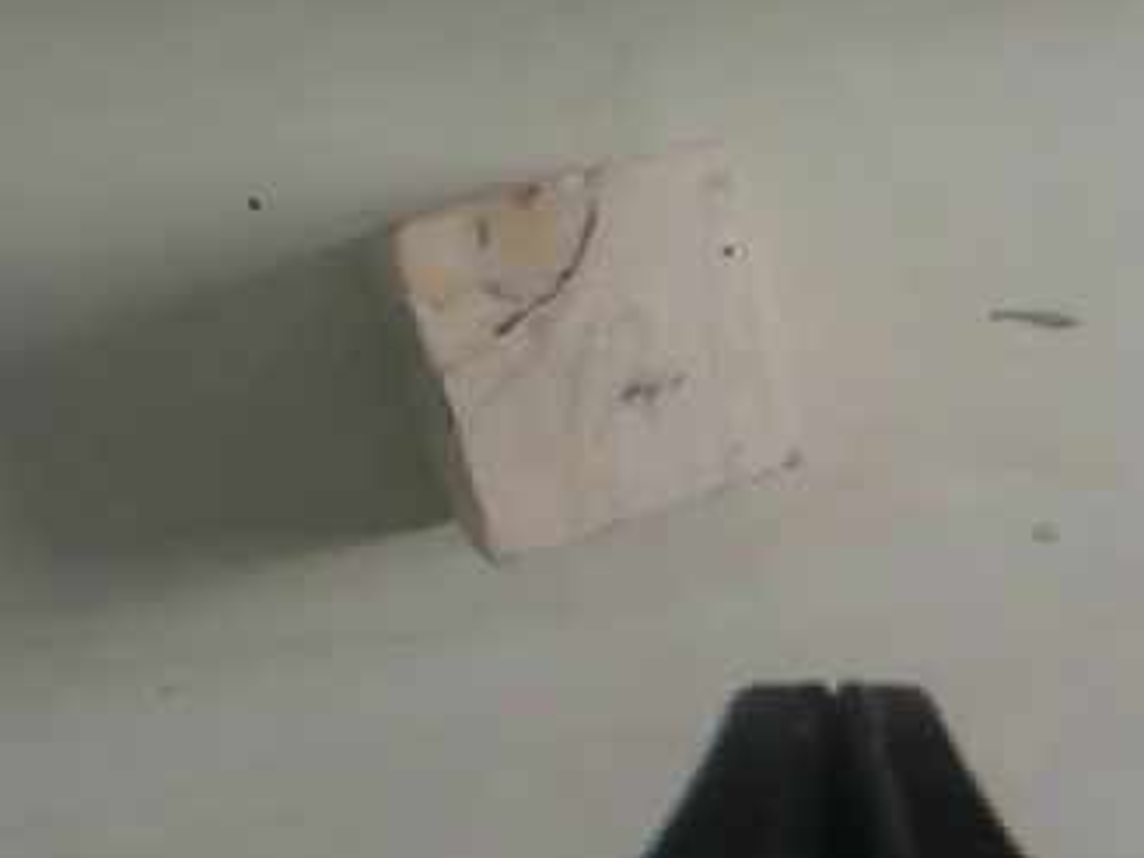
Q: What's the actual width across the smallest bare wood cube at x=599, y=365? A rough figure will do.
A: 40 mm
